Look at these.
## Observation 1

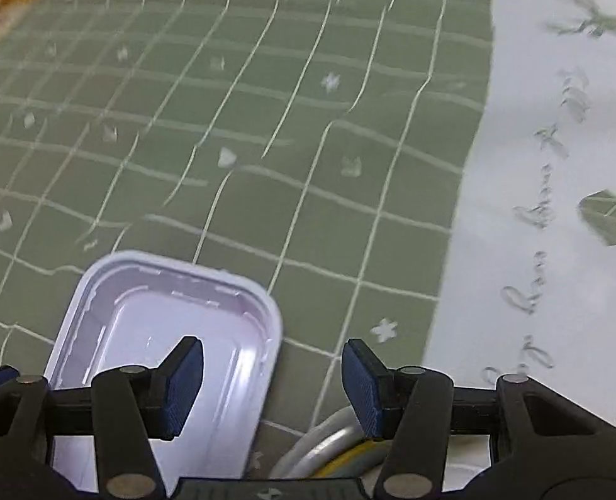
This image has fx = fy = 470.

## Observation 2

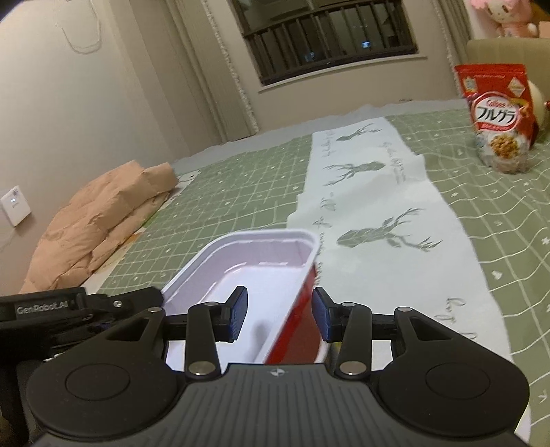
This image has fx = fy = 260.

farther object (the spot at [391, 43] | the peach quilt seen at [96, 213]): The spot at [391, 43]
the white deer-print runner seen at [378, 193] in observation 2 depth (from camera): 47.4 centimeters
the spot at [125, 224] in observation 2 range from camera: 77.5 centimeters
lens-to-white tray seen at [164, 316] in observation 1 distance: 26.8 centimeters
